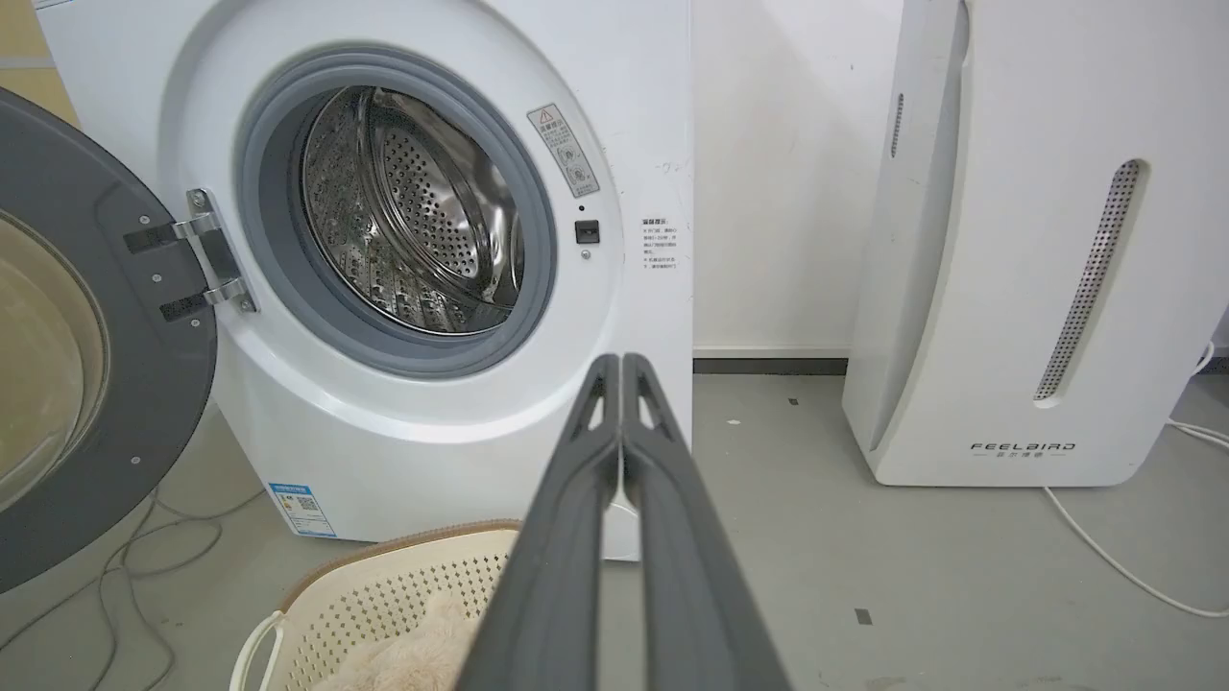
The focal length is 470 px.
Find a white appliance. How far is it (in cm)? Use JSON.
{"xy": [411, 159], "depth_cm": 82.2}
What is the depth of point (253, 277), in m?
0.52
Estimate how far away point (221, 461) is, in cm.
95.6
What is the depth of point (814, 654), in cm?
54.6
